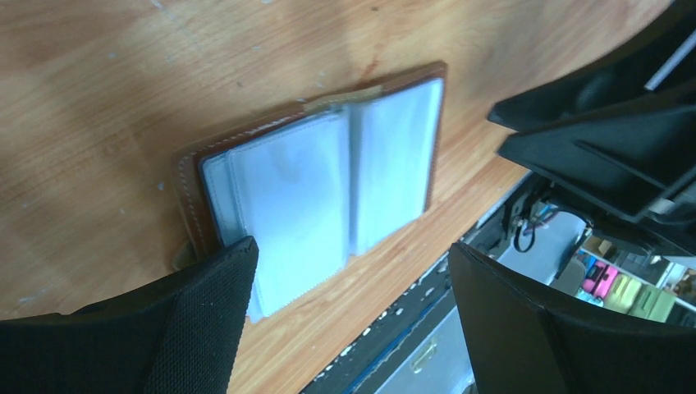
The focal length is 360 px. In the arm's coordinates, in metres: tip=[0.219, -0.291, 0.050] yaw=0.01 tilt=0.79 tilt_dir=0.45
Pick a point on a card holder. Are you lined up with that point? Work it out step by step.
Card holder: at (310, 180)
Where the gripper would land if lowered straight down: (310, 213)
Error right in the image ≈ 0.001 m
Error up in the image ≈ 0.018 m
Image right, in the arm's axes = (cos(yaw), sin(yaw)) = (cos(0.01), sin(0.01)) = (1.000, 0.010)
Image up, in the arm's axes = (-sin(yaw), cos(yaw)) = (-0.010, 1.000)
Move = error right × image right + error up × image up = 0.001 × (1.000, 0.010) + 0.018 × (-0.010, 1.000) = (0.001, 0.018) m
Target = tip + move = (0.219, -0.291) + (0.001, 0.018) = (0.220, -0.273) m
Distance to move = √(0.001² + 0.018²) = 0.018 m
Lined up (within 0.02 m)? 0.018 < 0.02, so yes
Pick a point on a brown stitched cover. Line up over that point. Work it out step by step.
Brown stitched cover: at (196, 213)
Where the gripper would land if lowered straight down: (310, 213)
Error right in the image ≈ -0.049 m
Error up in the image ≈ 0.019 m
Image right, in the arm's axes = (cos(yaw), sin(yaw)) = (cos(0.01), sin(0.01)) = (1.000, 0.010)
Image up, in the arm's axes = (-sin(yaw), cos(yaw)) = (-0.010, 1.000)
Move = error right × image right + error up × image up = -0.049 × (1.000, 0.010) + 0.019 × (-0.010, 1.000) = (-0.049, 0.019) m
Target = tip + move = (0.219, -0.291) + (-0.049, 0.019) = (0.170, -0.272) m
Distance to move = √((-0.049)² + 0.019²) = 0.053 m
Lined up to begin with (within 0.02 m)? 0.053 ≥ 0.02, so no
